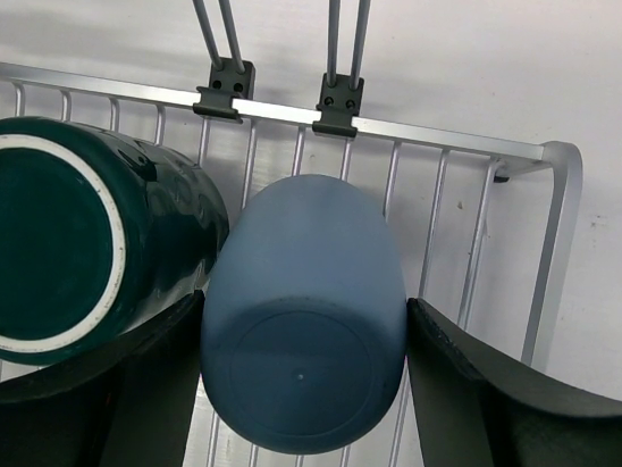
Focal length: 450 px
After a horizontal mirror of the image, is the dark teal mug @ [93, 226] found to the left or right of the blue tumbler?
right
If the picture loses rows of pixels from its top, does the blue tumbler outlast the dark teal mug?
yes
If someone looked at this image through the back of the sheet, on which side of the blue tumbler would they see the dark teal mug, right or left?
right
